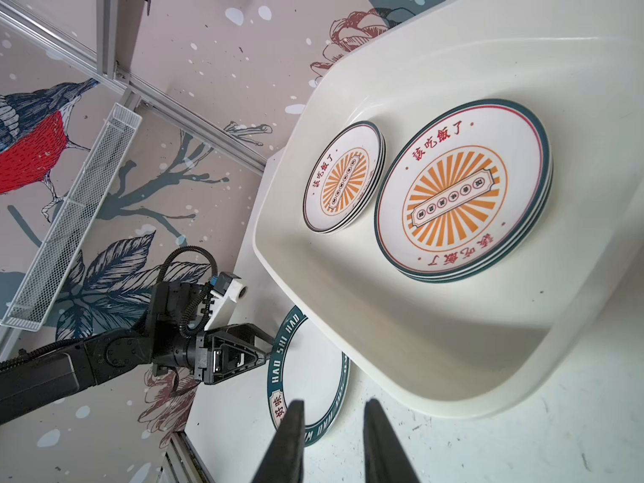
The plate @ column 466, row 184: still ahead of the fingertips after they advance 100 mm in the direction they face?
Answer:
yes
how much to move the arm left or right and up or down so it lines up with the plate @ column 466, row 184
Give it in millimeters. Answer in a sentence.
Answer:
Move 136 mm right and 13 mm up.
